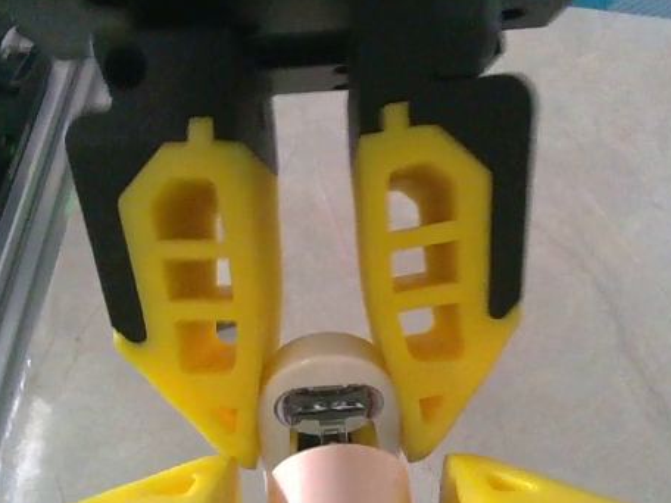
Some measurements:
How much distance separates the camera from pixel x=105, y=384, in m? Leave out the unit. 0.304
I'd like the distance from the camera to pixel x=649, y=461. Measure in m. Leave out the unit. 0.322
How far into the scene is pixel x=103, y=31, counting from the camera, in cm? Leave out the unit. 8.7
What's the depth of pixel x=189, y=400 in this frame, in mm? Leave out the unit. 100
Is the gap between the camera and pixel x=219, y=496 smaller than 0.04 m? No
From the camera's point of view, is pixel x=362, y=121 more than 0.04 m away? Yes
